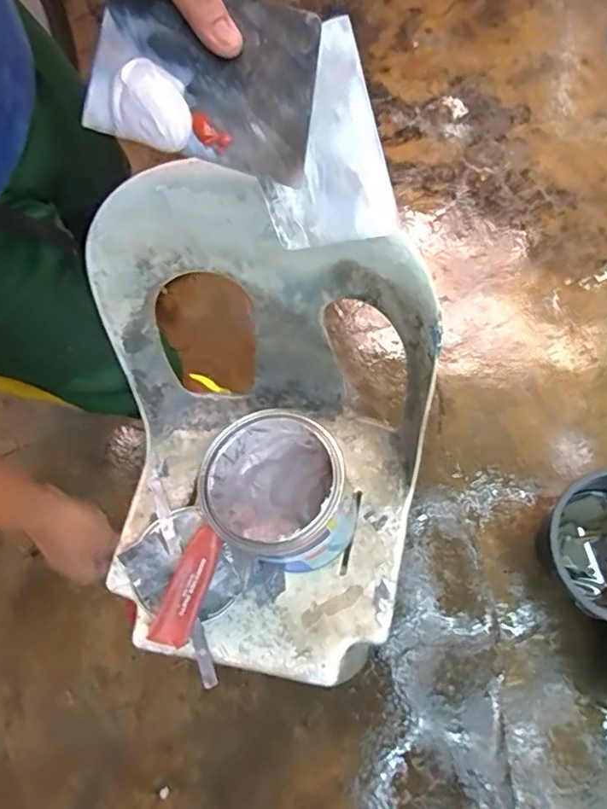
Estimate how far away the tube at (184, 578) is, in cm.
73.0
